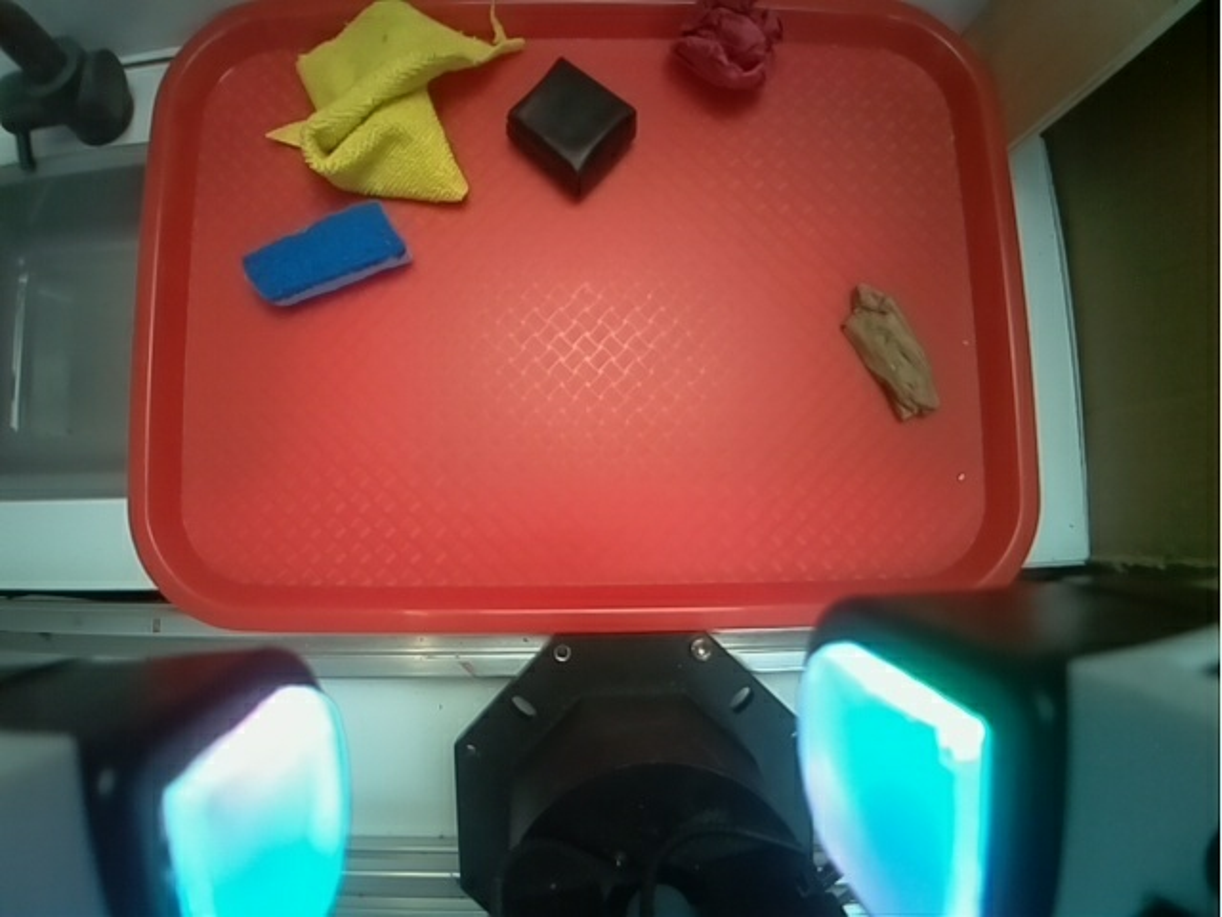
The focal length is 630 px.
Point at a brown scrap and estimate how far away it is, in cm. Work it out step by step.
Location: (892, 352)
Edges: (853, 290), (929, 412)
Size in the image = sqrt((929 - 853)**2 + (412 - 290)**2) = 144 px
Actual size ~ 6.5 cm
Distance from the camera = focal length * actual size / size in the image = 630 * 6.5 / 144 = 28.4 cm
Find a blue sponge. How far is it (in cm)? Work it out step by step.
Location: (325, 255)
Edges: (252, 282), (395, 229)
Size in the image = sqrt((395 - 252)**2 + (282 - 229)**2) = 153 px
Actual size ~ 6.7 cm
Distance from the camera = focal length * actual size / size in the image = 630 * 6.7 / 153 = 27.6 cm
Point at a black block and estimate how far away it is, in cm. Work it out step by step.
Location: (571, 127)
Edges: (531, 89), (614, 163)
Size in the image = sqrt((614 - 531)**2 + (163 - 89)**2) = 111 px
Actual size ~ 4.8 cm
Distance from the camera = focal length * actual size / size in the image = 630 * 4.8 / 111 = 27.2 cm
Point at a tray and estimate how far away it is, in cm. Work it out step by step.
Location: (573, 574)
Edges: (138, 316), (1022, 316)
Size in the image = 1022 - 138 = 884 px
Actual size ~ 40.0 cm
Distance from the camera = focal length * actual size / size in the image = 630 * 40.0 / 884 = 28.5 cm
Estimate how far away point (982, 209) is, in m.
0.288
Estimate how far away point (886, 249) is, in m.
0.292
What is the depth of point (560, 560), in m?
0.278
